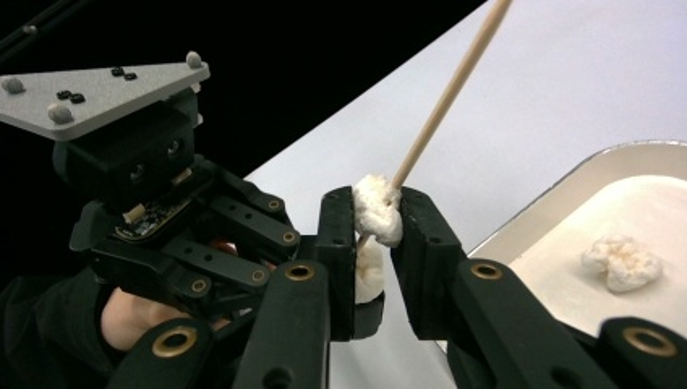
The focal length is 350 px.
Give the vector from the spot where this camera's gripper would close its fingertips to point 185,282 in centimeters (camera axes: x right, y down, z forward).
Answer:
(-6.9, 2.8, 2.2)

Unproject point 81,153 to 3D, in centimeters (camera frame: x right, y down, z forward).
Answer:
(-9.1, -1.4, 12.2)

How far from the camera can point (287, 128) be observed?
109.9cm

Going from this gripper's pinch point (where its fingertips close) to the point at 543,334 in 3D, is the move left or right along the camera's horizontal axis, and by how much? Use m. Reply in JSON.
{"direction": "right", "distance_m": 0.022}

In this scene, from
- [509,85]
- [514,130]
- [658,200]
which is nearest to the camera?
[658,200]

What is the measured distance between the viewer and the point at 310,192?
356mm

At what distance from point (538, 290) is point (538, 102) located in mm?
169

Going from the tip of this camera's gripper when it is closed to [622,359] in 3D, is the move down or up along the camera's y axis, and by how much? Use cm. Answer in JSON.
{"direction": "down", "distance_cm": 1.8}

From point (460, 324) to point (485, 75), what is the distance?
331mm

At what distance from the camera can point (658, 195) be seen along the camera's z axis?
168mm

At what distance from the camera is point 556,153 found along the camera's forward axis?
0.225 m

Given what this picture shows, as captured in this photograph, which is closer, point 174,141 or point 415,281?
point 415,281

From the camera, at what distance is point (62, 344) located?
0.203 m

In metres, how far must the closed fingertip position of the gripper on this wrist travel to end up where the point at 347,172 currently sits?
0.235

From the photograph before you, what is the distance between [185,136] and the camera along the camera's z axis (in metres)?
0.149

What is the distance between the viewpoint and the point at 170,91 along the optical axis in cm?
13.2

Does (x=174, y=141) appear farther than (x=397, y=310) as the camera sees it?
No

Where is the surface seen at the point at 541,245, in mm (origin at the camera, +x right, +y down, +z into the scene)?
(103, 27, 181)

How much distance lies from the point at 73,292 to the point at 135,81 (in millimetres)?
141

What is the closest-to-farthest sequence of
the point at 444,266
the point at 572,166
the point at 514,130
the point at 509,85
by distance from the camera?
1. the point at 444,266
2. the point at 572,166
3. the point at 514,130
4. the point at 509,85

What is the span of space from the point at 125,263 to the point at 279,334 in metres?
0.113

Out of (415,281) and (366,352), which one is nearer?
(415,281)

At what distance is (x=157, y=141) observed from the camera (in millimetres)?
135

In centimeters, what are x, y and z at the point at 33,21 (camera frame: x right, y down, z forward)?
(-73.3, -40.8, 83.0)

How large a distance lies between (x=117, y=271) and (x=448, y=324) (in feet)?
0.438

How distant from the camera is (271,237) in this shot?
0.488ft

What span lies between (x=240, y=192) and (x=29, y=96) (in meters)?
0.082
